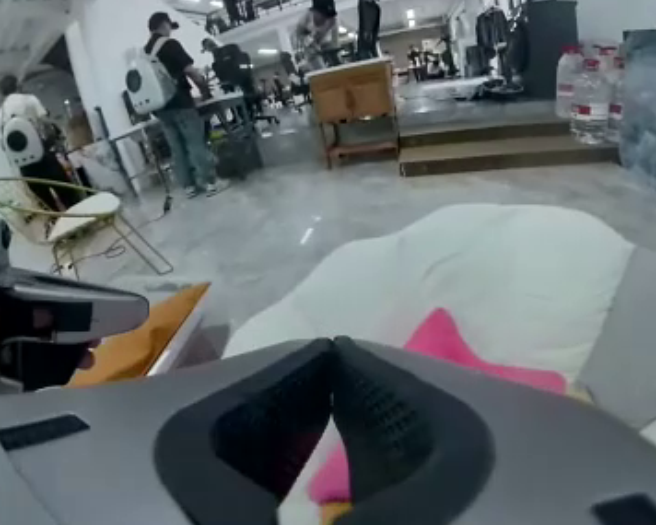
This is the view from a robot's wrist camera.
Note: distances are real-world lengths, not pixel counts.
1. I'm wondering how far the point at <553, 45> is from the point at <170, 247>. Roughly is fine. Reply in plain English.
3.3 m
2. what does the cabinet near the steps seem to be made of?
wood, with a pale top
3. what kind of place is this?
it looks like a big open indoor workspace with a shiny grey floor and people working in the background.
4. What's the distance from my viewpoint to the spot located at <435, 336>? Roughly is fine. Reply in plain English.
It's 0.5 m away.
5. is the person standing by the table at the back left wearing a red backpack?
no, the backpack they're wearing is white.
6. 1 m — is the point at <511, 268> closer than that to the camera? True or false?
true
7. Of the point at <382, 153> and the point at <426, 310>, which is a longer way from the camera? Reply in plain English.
It's the point at <382, 153>.
